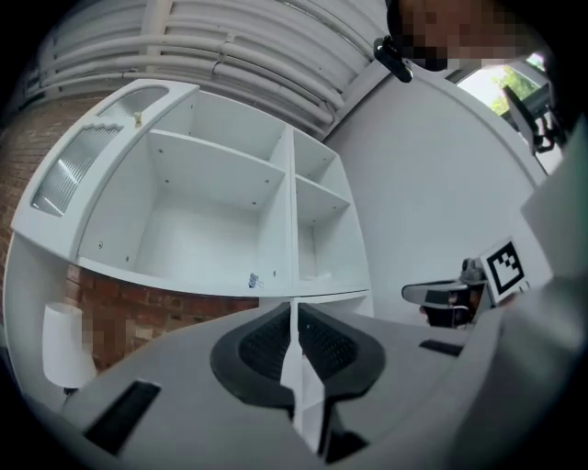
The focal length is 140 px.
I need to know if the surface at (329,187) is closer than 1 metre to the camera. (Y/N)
Y
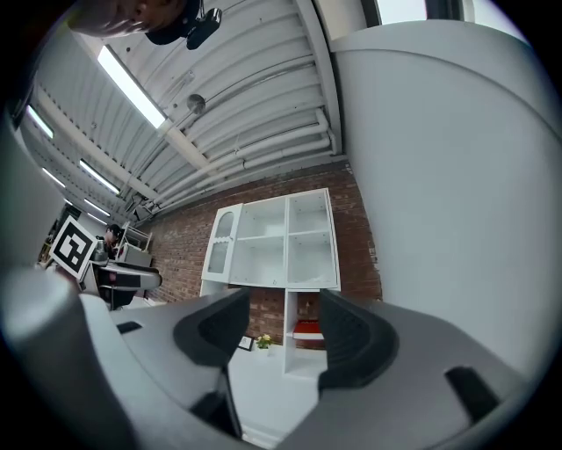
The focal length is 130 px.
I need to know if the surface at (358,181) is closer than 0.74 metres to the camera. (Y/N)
N
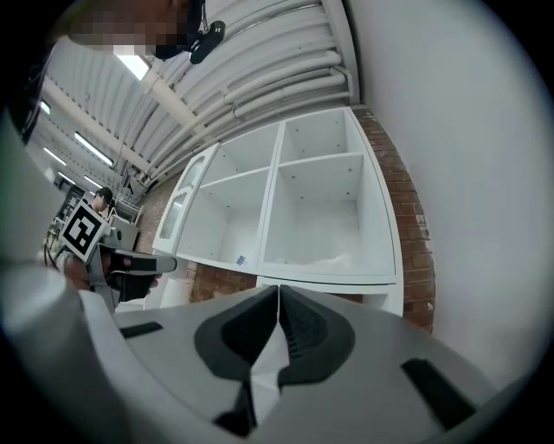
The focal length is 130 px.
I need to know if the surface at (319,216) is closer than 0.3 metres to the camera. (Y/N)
N
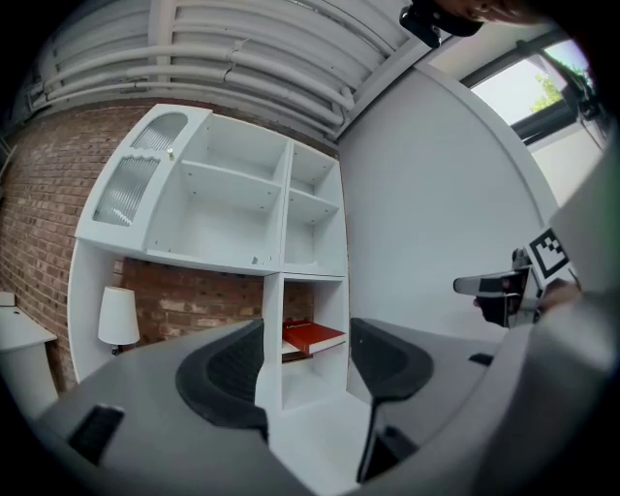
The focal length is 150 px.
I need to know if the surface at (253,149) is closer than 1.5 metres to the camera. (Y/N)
Y
